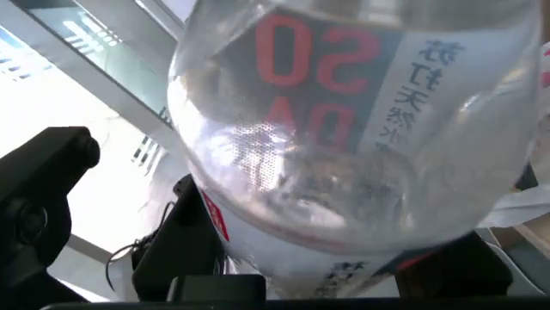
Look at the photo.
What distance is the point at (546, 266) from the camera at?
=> 92.4 cm
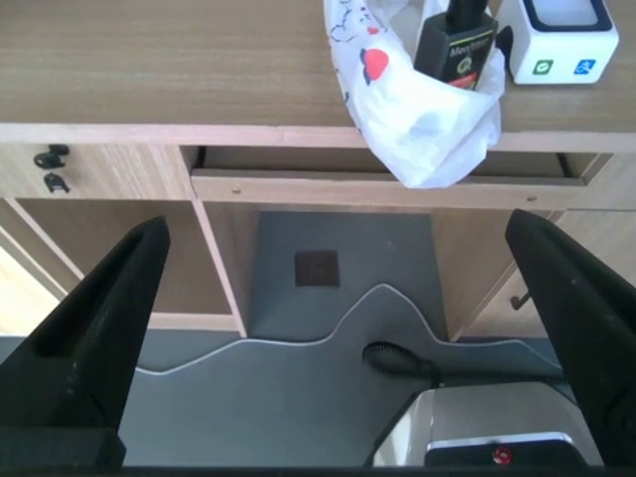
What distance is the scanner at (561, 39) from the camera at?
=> 46.8 cm
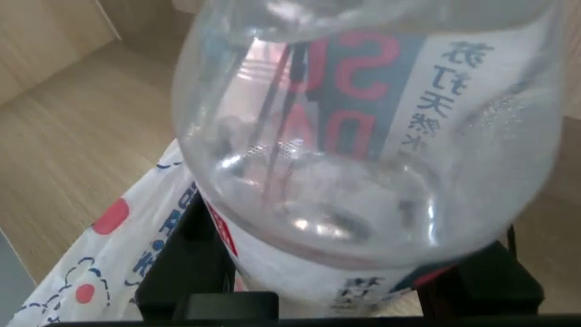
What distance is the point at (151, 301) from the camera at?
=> 6.4 cm
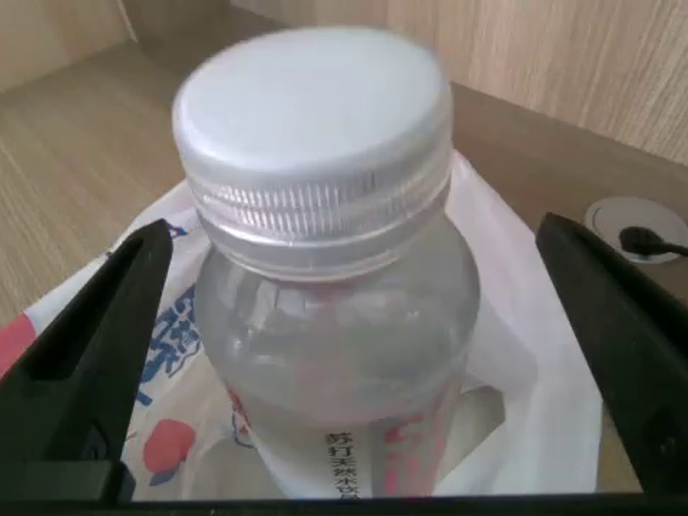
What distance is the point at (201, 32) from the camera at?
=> 60.4 cm
